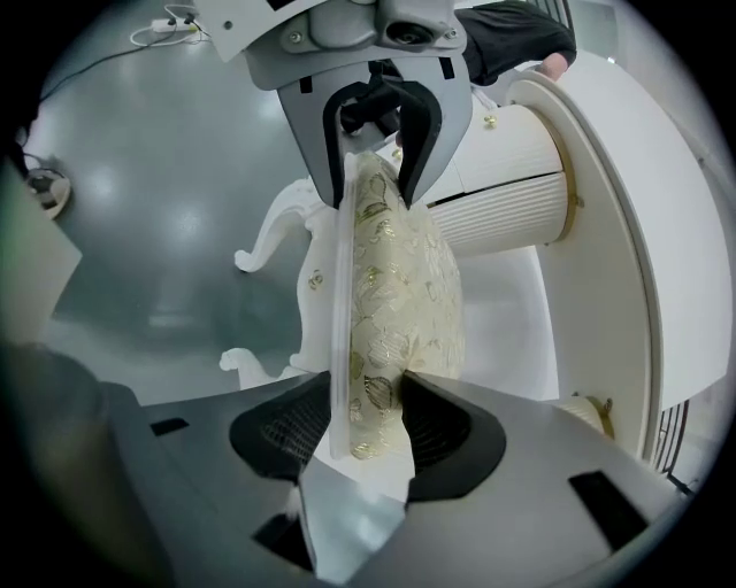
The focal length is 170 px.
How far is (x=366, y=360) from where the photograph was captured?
96 millimetres

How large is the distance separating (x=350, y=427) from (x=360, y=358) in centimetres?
4.4

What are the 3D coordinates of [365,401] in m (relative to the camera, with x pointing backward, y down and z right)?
(-0.090, 0.063, -0.002)

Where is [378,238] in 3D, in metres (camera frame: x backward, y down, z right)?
(-0.106, -0.034, 0.006)

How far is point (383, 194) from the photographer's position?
0.357ft

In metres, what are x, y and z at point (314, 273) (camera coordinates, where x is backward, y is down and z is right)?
(-0.121, -0.013, -0.039)

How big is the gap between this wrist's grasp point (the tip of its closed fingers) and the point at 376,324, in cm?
3.7

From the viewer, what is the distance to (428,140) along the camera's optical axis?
8.8 centimetres

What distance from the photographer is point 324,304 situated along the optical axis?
4.50 inches

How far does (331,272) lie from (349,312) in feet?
0.10

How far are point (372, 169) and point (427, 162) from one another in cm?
3.9

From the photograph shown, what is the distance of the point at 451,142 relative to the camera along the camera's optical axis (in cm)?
8.7

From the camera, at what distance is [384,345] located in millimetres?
97

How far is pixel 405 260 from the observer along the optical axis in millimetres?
111

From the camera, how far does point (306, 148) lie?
9.4cm

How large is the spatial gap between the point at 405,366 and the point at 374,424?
3.9 centimetres

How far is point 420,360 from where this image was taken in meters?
0.11

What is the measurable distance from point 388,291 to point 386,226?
0.04m

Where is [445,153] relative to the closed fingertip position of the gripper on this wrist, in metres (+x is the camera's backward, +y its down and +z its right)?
(0.012, -0.148, 0.059)

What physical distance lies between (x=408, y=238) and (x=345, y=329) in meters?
0.07
